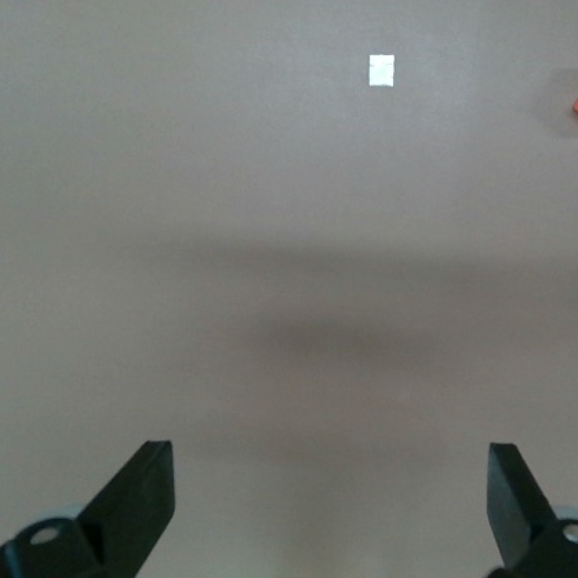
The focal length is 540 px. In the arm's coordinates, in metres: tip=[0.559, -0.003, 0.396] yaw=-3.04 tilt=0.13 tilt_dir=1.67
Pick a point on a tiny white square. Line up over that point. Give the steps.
Tiny white square: at (381, 73)
Spot straight below the gripper: (355, 227)
Offset right in the picture ≈ 0.030 m
Offset up in the picture ≈ 0.153 m
Picture right, in the arm's axes = (cos(yaw), sin(yaw)) = (cos(-3.04), sin(-3.04)) = (-0.995, -0.101)
Picture up, in the arm's axes = (-sin(yaw), cos(yaw)) = (0.101, -0.995)
Move = offset right · picture right + offset up · picture up = 0.030 · (-0.995, -0.101) + 0.153 · (0.101, -0.995) = (-0.014, -0.155) m
New position = tip + move = (0.559, -0.003) + (-0.014, -0.155) = (0.545, -0.158) m
Distance to move = √((-0.014)² + (-0.155)²) = 0.156 m
Already lined up (within 0.02 m)? 0.156 ≥ 0.02, so no
